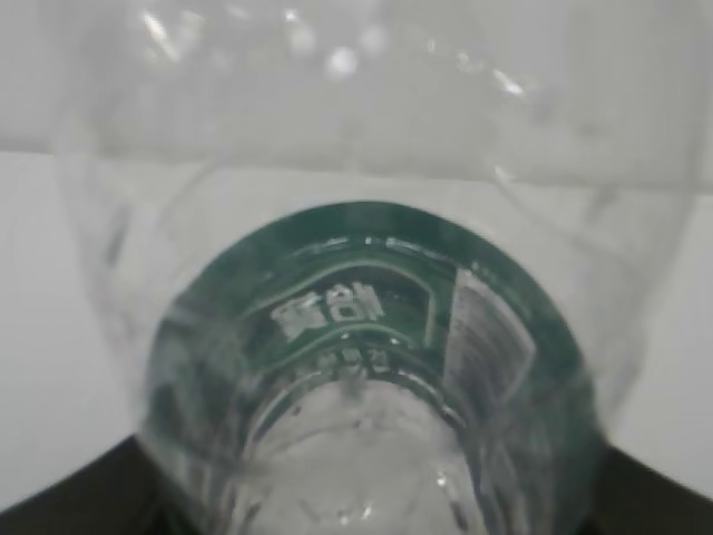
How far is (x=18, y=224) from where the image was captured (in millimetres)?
349

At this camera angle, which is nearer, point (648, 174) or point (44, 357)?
point (44, 357)

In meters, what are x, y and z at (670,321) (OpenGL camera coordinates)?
(0.166, -0.039, -0.294)

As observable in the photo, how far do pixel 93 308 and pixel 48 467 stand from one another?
9.4 cm

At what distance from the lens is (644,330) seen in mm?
289

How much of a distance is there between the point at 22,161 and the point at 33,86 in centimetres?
5.6

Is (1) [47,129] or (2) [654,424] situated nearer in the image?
(2) [654,424]

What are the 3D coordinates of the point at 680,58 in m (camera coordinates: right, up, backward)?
(0.211, 0.124, -0.363)

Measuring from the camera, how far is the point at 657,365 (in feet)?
0.883

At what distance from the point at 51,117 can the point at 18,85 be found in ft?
0.097

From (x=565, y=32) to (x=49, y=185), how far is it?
1.197 ft

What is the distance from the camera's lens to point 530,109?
0.392 meters

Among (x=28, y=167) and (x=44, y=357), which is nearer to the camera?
(x=44, y=357)

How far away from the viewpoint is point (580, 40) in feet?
1.181

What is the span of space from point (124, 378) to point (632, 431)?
0.228m

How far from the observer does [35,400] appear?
0.245 metres

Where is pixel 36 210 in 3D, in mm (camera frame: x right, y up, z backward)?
(-213, 25, -363)

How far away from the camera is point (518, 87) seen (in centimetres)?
38.4

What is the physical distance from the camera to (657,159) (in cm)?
40.3

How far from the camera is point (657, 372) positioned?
0.265 meters

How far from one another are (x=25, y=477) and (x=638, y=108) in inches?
16.23
